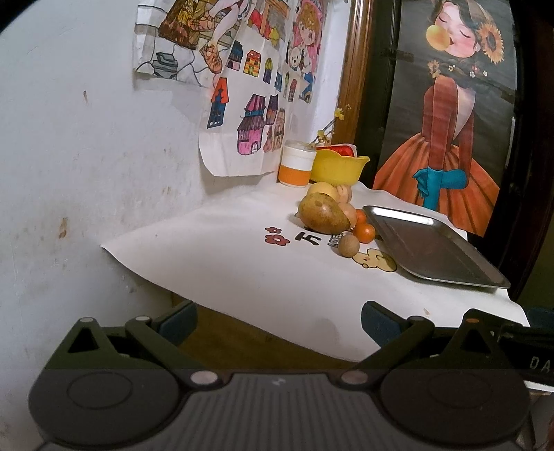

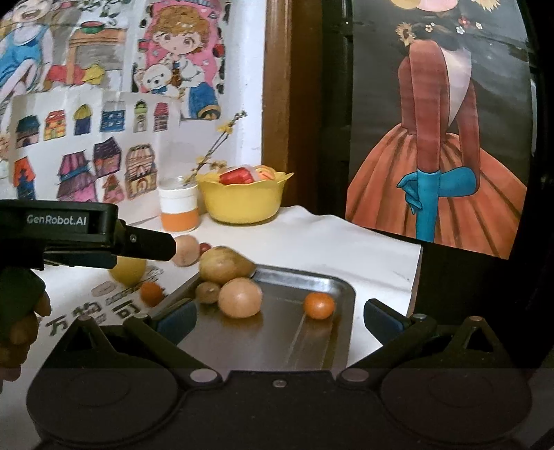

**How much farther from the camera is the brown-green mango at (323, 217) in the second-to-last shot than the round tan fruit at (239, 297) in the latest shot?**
7.6 cm

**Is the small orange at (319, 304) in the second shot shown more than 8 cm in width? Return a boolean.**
false

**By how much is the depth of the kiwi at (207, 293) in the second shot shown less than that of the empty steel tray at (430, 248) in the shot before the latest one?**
9.8 cm

